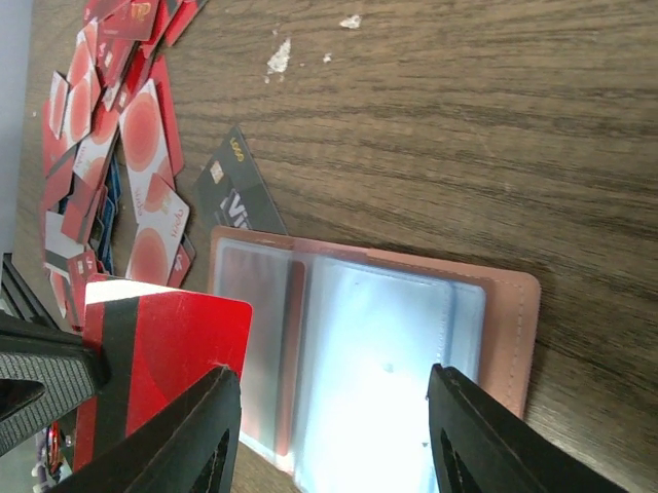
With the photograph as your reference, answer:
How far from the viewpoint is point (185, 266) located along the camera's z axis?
239mm

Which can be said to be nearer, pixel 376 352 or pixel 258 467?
pixel 376 352

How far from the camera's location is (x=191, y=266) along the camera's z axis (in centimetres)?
23.8

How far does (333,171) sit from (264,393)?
102 mm

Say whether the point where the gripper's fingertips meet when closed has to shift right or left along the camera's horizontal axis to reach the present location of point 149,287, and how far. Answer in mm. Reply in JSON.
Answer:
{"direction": "left", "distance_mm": 60}

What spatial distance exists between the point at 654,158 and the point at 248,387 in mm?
170

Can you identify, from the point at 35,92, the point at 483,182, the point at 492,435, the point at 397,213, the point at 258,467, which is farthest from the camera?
the point at 35,92

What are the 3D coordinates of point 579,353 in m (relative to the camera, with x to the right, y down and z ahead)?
(0.068, 0.029, 0.106)

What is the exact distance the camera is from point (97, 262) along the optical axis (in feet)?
1.034

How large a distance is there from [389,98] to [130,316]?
4.68 inches

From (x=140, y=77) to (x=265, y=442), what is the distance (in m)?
0.254

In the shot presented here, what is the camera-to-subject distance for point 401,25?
0.473 ft

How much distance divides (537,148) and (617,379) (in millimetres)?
65

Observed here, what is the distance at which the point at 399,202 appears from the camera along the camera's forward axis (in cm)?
14.4

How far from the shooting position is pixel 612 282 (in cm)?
10.2

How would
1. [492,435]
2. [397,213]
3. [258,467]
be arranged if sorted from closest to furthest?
1. [492,435]
2. [397,213]
3. [258,467]

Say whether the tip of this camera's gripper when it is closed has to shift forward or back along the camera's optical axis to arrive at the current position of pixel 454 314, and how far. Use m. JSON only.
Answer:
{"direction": "forward", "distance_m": 0.023}

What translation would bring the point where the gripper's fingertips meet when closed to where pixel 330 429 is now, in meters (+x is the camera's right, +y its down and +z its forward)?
(0.000, 0.035, 0.056)

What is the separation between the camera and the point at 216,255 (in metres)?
0.204

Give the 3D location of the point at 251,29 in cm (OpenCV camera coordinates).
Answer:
(-3.8, -11.0, 20.2)

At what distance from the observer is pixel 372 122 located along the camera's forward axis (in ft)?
0.498

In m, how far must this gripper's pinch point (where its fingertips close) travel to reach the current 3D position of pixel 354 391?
0.053

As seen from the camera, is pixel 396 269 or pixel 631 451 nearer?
pixel 631 451

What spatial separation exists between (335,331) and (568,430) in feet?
0.256

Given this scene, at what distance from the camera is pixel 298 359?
165mm

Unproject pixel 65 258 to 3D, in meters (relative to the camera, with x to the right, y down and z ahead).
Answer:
(-0.230, 0.010, 0.350)
